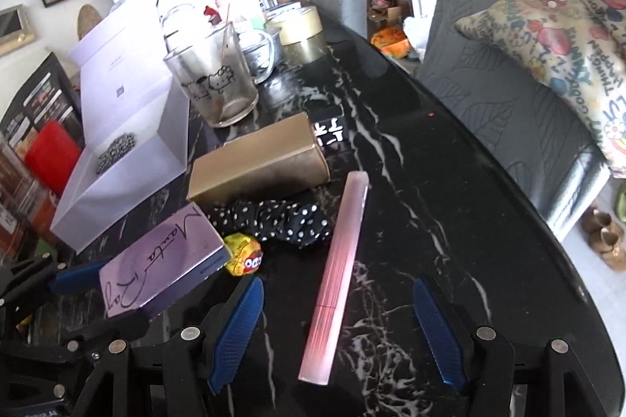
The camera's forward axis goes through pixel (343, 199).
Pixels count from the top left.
Q: Using a camera-centered coordinate system with x right, y up, z forward, where is the long pink ribbed bar, in centimeters?
A: [-0.8, -7.0, 12.0]
